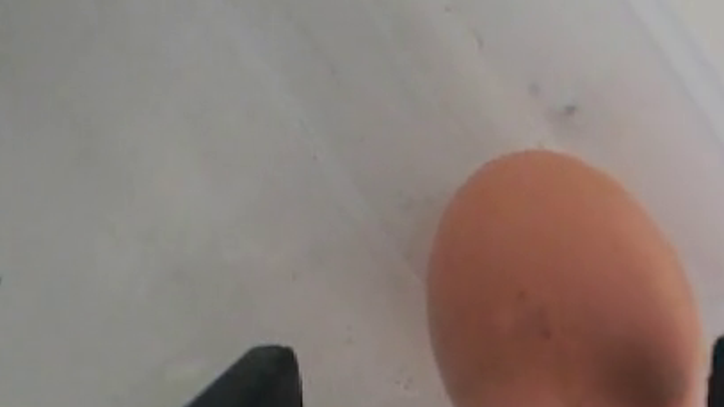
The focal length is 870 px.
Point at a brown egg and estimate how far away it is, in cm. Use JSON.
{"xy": [564, 329], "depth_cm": 12.7}
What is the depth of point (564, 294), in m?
0.129
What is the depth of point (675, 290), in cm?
14.0
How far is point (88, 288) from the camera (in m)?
0.159
